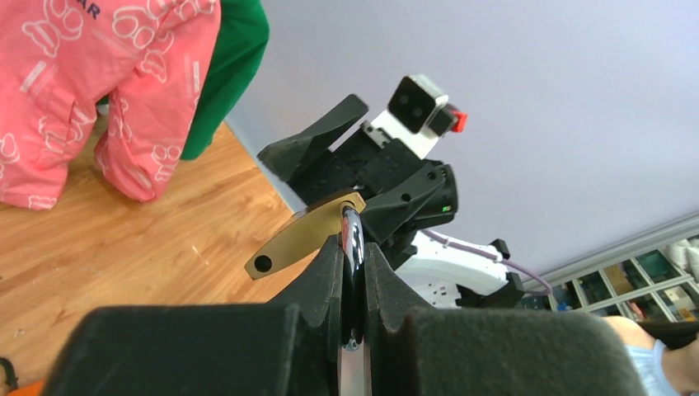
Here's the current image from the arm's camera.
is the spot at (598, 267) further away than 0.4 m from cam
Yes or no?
yes
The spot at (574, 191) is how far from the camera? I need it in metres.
0.725
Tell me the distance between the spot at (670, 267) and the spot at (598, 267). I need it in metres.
4.620
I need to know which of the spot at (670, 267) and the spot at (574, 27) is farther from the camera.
spot at (670, 267)
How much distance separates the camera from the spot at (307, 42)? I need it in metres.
0.788
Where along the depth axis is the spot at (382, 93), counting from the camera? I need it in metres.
0.776
